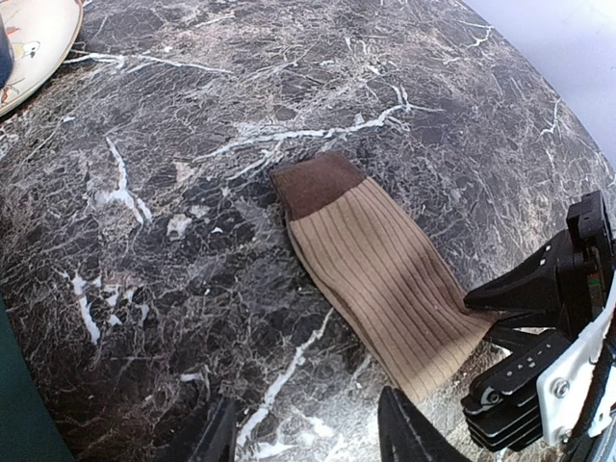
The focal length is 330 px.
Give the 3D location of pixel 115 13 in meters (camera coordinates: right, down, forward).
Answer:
(-0.177, -0.210, 0.236)

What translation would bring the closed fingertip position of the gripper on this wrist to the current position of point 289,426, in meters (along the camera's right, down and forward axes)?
(-0.008, 0.049, 0.060)

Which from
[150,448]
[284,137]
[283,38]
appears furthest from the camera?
[283,38]

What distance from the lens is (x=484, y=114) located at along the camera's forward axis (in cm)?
30.2

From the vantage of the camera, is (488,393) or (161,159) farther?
(161,159)

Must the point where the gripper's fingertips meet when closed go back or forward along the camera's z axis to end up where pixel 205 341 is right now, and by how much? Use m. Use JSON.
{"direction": "forward", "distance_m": 0.068}

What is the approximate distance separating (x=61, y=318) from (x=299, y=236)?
0.142 meters

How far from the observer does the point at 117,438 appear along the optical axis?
12.6cm

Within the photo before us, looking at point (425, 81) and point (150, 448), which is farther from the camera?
point (425, 81)

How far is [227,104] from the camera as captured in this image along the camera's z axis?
219 mm

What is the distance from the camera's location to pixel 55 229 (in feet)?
0.514

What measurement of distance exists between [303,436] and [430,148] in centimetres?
22.9

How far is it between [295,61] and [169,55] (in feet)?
0.346

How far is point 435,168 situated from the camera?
0.805 feet

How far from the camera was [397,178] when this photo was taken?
0.230m

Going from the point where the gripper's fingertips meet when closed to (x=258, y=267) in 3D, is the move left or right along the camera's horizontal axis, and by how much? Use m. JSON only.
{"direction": "left", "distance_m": 0.025}

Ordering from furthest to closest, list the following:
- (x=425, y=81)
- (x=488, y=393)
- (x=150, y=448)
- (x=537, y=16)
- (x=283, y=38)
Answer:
(x=537, y=16) > (x=425, y=81) > (x=283, y=38) > (x=150, y=448) > (x=488, y=393)

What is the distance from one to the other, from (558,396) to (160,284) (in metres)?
0.185

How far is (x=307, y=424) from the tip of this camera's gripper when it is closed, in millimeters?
79

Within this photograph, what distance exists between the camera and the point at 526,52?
436 mm

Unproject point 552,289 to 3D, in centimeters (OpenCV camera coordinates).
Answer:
(11.7, 2.6, 12.1)

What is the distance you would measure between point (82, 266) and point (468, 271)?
0.248 m

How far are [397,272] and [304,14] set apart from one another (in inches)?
10.75

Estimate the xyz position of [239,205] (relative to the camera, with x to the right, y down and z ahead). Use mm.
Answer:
(-36, -16, 192)

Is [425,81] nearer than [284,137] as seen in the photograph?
No

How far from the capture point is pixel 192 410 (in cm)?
14.3

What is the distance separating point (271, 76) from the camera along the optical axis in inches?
9.47
